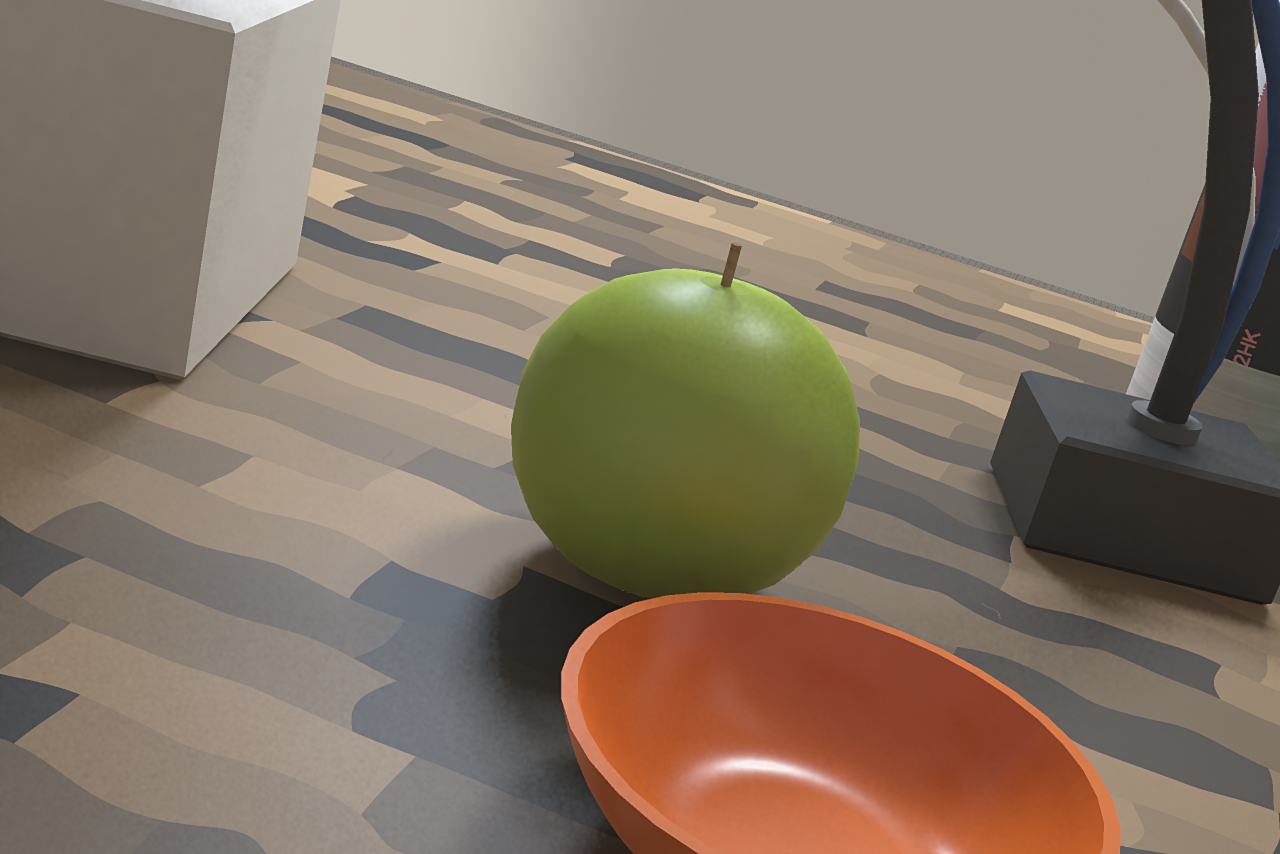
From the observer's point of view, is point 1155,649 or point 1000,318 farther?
point 1000,318

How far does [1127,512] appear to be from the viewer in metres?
0.47

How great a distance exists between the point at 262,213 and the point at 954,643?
0.24 metres

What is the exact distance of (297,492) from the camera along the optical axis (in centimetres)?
39.5

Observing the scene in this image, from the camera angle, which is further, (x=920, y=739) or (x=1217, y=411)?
(x=1217, y=411)

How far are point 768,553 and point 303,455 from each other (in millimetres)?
131

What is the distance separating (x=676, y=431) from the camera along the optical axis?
34.4cm

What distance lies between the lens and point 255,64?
0.43m

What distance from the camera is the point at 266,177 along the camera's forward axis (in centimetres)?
47.8

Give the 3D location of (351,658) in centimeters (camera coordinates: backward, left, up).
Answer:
(-33.1, 6.0, -4.8)

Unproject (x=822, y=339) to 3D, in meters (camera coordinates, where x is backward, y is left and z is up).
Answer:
(-0.374, -0.043, 0.020)

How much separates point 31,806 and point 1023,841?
17.7 centimetres

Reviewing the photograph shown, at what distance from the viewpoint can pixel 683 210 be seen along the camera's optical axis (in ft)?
2.54

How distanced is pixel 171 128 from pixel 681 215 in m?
0.38

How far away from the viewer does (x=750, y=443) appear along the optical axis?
0.35m

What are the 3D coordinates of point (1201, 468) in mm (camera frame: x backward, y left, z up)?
(-467, -164, -12)

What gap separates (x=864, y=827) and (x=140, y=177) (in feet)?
0.82

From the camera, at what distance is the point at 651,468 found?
34.6 centimetres

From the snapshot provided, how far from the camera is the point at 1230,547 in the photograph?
0.47 m

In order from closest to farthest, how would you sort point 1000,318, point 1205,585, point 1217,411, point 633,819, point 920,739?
point 633,819 → point 920,739 → point 1205,585 → point 1217,411 → point 1000,318

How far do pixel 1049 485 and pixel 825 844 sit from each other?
196 mm

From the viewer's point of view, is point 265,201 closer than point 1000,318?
Yes

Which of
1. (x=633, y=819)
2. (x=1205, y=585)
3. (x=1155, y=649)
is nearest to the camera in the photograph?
(x=633, y=819)
